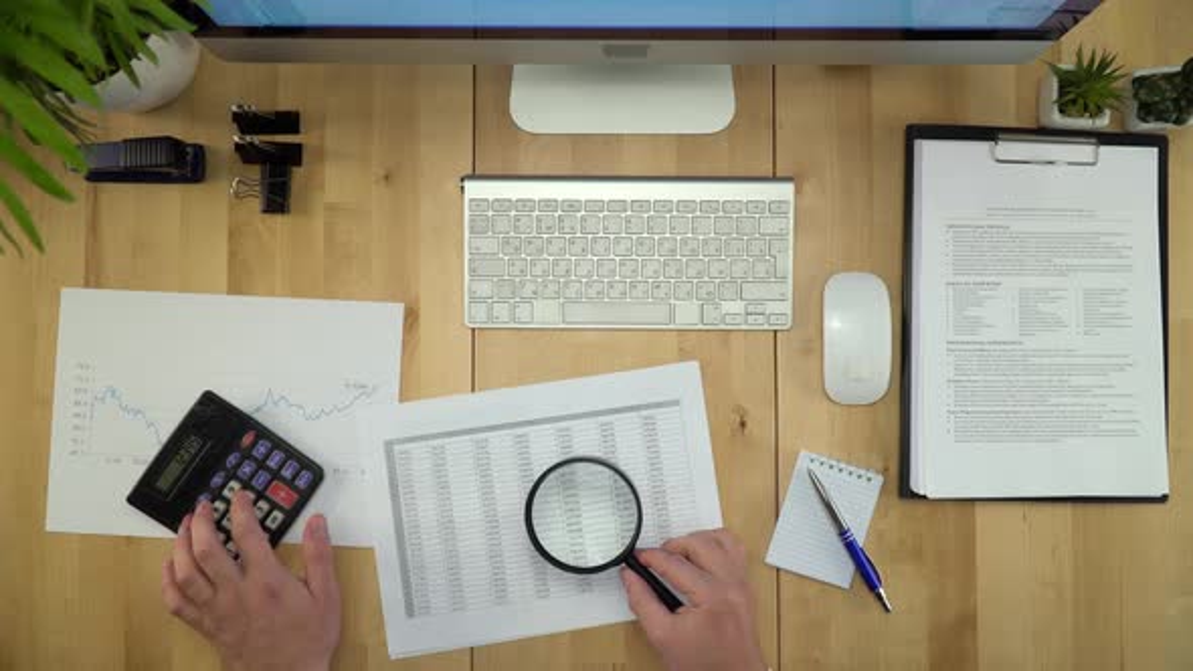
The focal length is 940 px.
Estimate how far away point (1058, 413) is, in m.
0.789
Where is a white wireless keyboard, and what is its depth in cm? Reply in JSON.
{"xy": [629, 253], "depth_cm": 78.9}
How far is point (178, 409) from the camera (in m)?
0.800
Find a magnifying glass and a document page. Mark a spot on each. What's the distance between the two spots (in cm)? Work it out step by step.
Magnifying glass: at (589, 520), depth ≈ 78.7 cm
Document page: at (488, 490), depth ≈ 79.4 cm
Offset in the image plane ≈ 8.9 cm
Depth offset = 79.4 − 78.7 = 0.7 cm
Straight-line distance = √(offset in the image plane² + depth offset²) = √(8.9² + 0.7²) = 8.9 cm
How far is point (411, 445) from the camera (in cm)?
79.6
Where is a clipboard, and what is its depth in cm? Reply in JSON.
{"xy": [1044, 156], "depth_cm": 78.5}
